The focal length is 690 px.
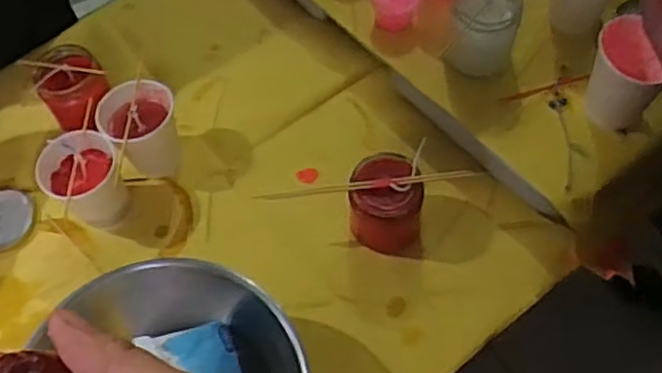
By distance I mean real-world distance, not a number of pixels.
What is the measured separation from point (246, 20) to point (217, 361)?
1.401 ft

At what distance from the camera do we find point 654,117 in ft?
2.021

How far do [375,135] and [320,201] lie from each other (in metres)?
0.093

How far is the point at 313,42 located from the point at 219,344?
0.386 meters

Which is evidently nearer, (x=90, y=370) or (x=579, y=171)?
(x=90, y=370)

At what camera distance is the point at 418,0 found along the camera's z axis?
0.702 m

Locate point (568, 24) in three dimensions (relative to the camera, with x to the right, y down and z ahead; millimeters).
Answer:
(244, -166, 706)

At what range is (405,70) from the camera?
698 millimetres

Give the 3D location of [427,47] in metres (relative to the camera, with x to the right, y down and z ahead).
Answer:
(0.102, -0.147, 0.727)

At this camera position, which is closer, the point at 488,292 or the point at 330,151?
the point at 488,292

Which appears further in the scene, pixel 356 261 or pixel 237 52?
pixel 237 52

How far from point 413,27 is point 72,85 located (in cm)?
36.3

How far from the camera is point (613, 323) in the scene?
952 mm

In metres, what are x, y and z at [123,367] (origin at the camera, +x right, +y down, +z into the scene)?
(-0.073, 0.064, 0.240)

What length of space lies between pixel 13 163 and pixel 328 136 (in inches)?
13.34

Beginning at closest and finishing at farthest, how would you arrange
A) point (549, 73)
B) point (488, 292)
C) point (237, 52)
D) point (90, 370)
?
1. point (90, 370)
2. point (488, 292)
3. point (549, 73)
4. point (237, 52)

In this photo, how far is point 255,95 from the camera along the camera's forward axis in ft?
2.437

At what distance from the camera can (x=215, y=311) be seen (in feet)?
2.015

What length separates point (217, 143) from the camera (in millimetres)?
728

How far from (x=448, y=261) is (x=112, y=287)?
309 millimetres

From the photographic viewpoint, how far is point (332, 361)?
637mm

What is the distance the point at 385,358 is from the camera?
61.5 centimetres

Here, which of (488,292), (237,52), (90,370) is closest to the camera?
(90,370)
